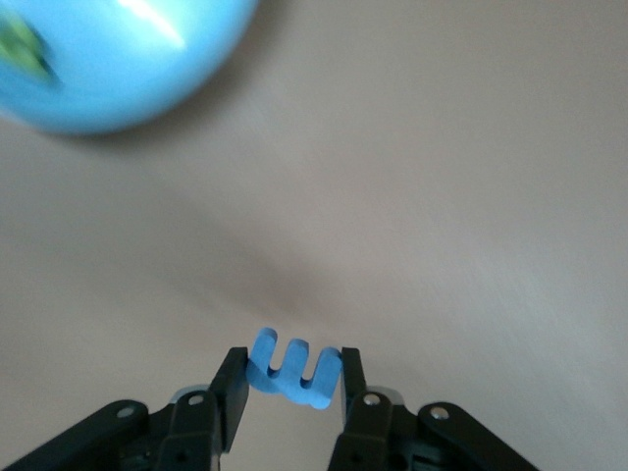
Compute the depth difference, point (525, 419) minus point (408, 448). A rough figure will do. Tell me briefly. Answer: By about 11 cm.
Depth comparison between the blue letter at (293, 368) and point (243, 78): which is farther? Answer in a sentence. Answer: Point (243, 78) is the farther one.
From this vantage point, how far off is point (332, 189)? A rough figure will do. Answer in a sentence. Answer: It's 21 cm away.
